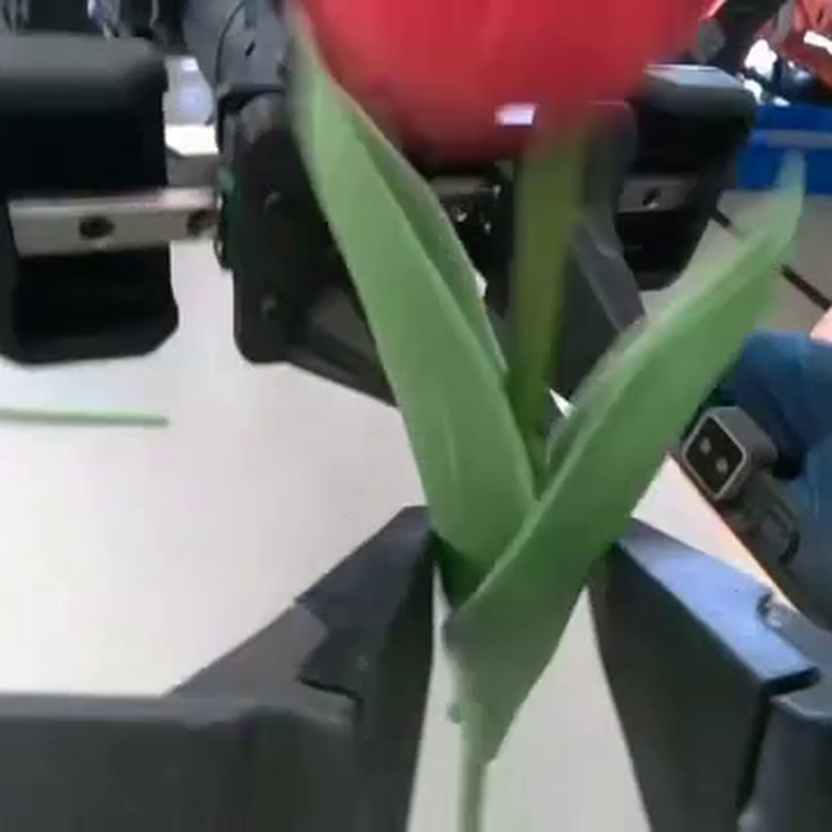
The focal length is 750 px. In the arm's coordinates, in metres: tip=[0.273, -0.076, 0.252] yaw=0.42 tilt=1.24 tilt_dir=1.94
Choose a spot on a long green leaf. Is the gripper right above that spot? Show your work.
Long green leaf: at (648, 389)
Going straight down, the gripper lands at: (514, 554)
Gap right in the image: about 0.010 m
Gap up in the image: about -0.001 m
Image right, in the arm's axes = (cos(yaw), sin(yaw)) = (cos(0.42), sin(0.42)) = (0.913, 0.408)
Image up, in the arm's axes = (-sin(yaw), cos(yaw)) = (-0.408, 0.913)
Move = gap right * image right + gap up * image up = 0.010 * (0.913, 0.408) + (-0.001) * (-0.408, 0.913) = (0.010, 0.003) m
New position = tip + move = (0.273, -0.076) + (0.010, 0.003) = (0.283, -0.073) m
Length of the move = sqrt(0.010^2 + 0.003^2) = 0.010 m
Lined up (within 0.02 m)? 0.010 < 0.02, so yes
